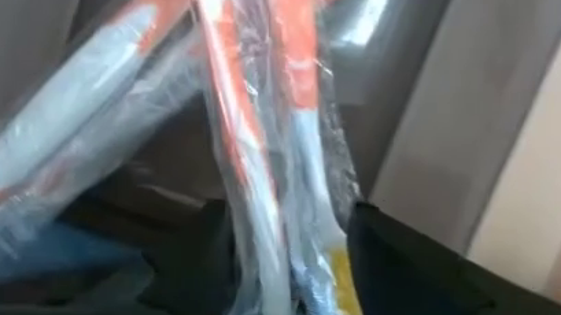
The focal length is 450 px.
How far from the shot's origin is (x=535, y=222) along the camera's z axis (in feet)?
0.589

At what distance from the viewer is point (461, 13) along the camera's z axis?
0.162m

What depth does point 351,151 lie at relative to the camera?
16.5cm

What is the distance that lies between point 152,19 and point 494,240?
0.150m

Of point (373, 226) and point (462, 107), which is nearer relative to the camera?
point (373, 226)

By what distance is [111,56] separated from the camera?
0.107m

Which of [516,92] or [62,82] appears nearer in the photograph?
[62,82]

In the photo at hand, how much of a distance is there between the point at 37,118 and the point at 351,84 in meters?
0.104

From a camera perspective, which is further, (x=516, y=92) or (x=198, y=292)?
(x=516, y=92)

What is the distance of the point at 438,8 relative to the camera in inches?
6.31

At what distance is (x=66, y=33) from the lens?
14.6 centimetres

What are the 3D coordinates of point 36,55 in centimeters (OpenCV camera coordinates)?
(-8.4, -3.5, 14.6)

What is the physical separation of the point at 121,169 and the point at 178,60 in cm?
5.8

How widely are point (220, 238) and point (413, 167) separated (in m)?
0.103

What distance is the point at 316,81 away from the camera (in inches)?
4.27

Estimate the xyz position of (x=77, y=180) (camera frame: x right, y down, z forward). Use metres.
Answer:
(-0.052, 0.006, 0.110)

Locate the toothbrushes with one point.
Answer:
(247,128)

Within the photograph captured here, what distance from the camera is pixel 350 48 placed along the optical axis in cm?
15.9
